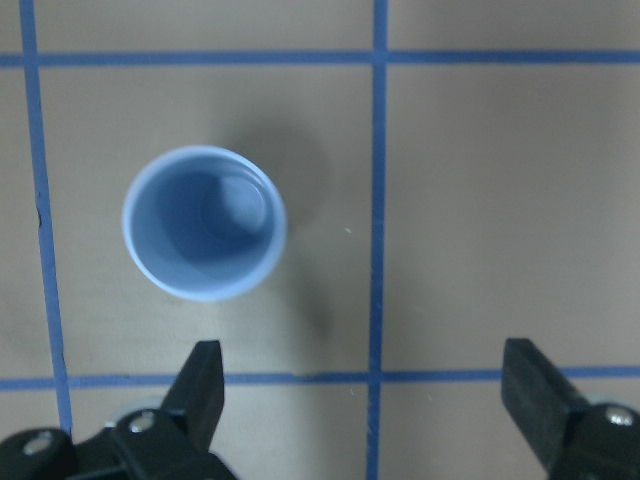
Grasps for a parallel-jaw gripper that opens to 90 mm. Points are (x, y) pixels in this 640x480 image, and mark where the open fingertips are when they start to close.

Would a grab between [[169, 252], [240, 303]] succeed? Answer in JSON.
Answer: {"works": false, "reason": "finger_hits_object"}

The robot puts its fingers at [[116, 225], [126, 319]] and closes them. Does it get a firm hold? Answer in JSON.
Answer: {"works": false, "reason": "slips"}

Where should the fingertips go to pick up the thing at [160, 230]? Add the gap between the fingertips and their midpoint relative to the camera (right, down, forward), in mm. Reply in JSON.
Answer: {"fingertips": [[170, 307], [224, 243]], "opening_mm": 54, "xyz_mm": [-81, 23, 289]}

